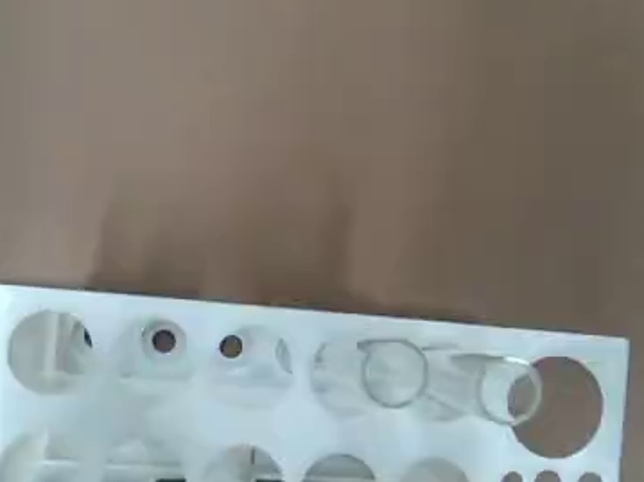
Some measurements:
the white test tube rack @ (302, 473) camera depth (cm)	19.0
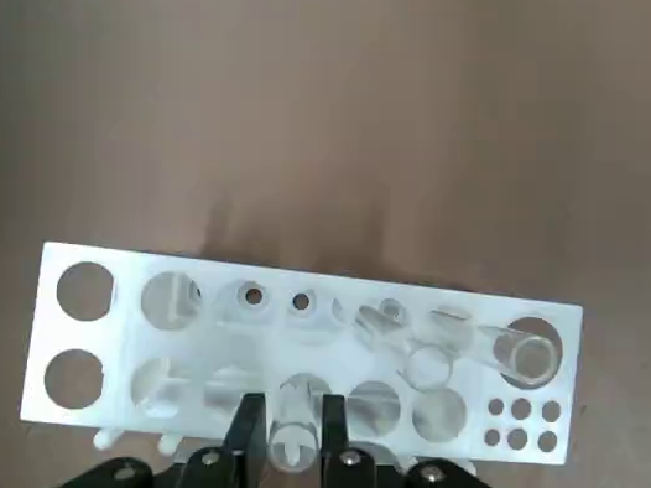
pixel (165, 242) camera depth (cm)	27.6
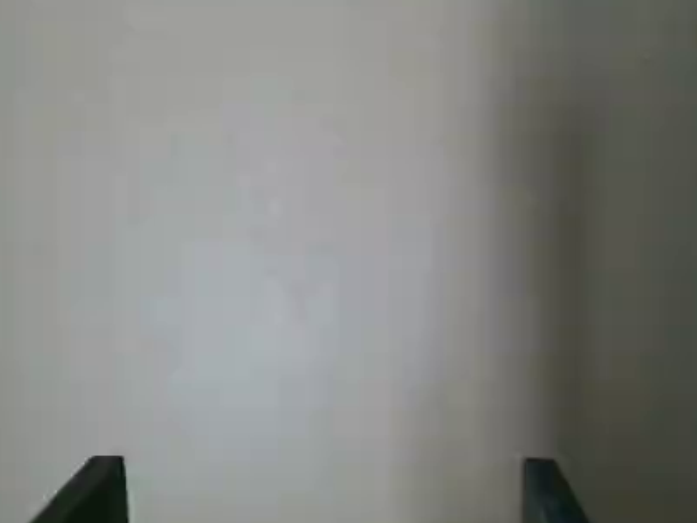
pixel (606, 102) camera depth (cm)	57.2
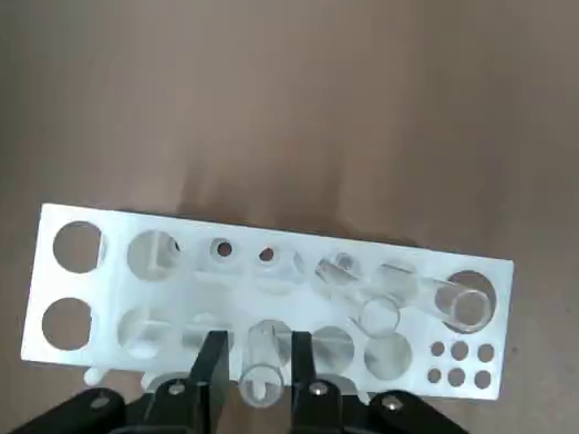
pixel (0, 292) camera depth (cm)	26.8
